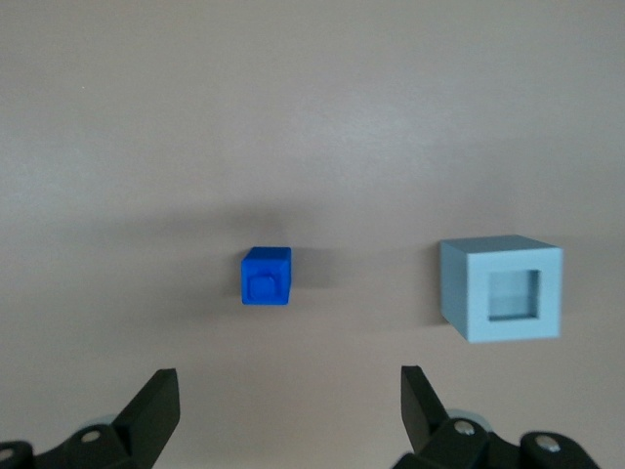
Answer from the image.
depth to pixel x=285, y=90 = 0.403 meters
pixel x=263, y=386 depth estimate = 0.459 meters
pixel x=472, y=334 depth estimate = 0.371 meters
